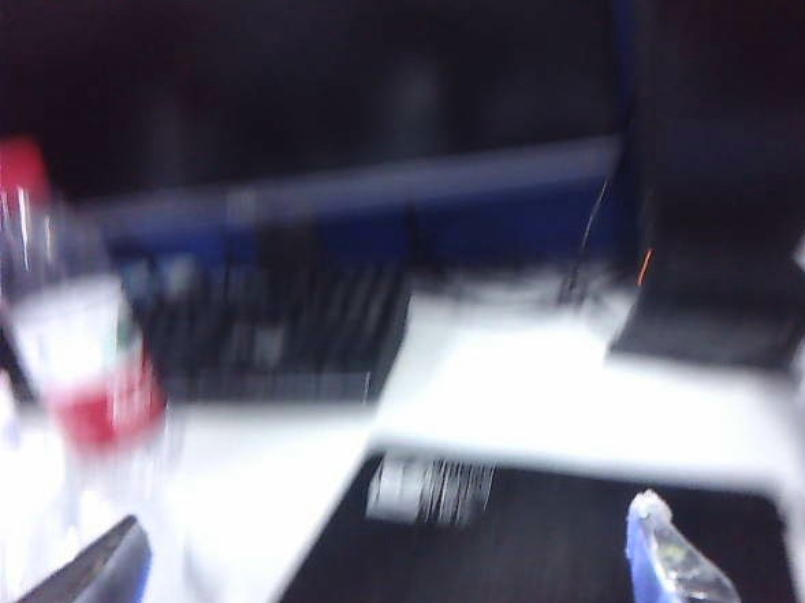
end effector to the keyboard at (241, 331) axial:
34.3cm.
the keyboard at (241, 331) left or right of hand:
Left.
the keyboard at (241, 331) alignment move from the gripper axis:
16.3cm left, 21.7cm down.
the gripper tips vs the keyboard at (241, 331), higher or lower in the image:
Lower.
